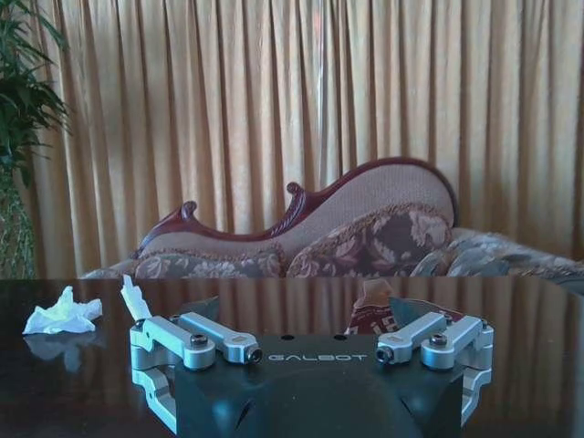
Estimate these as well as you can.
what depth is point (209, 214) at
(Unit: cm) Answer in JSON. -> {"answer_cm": 244.2}
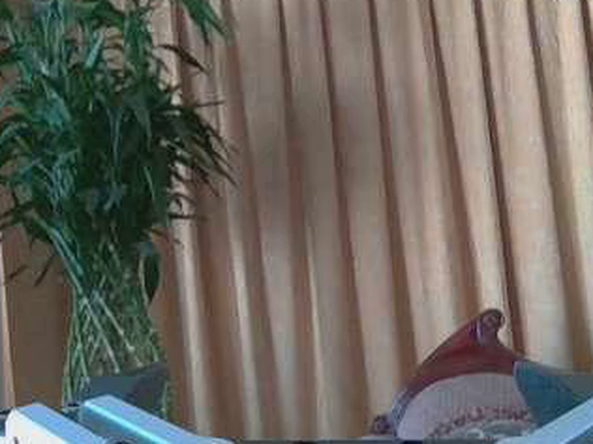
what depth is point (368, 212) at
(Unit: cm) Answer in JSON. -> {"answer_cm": 257.4}
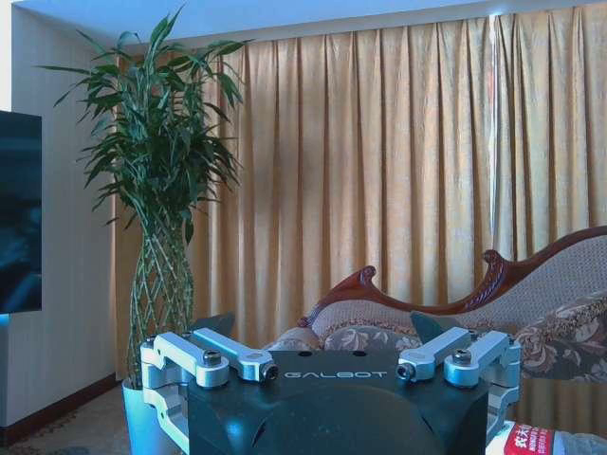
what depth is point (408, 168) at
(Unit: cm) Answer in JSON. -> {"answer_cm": 228.2}
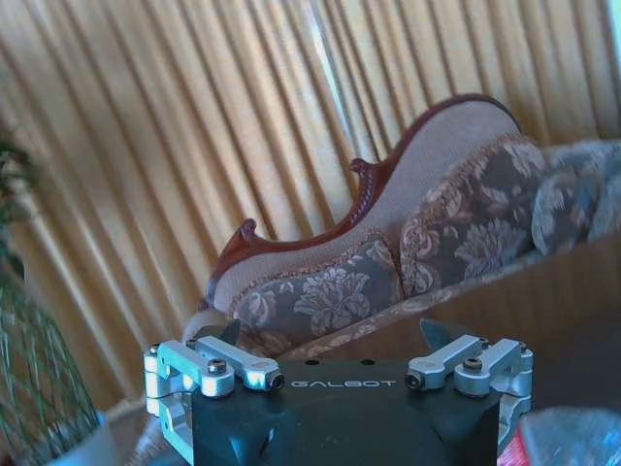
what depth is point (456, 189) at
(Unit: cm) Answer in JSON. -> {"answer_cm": 152.8}
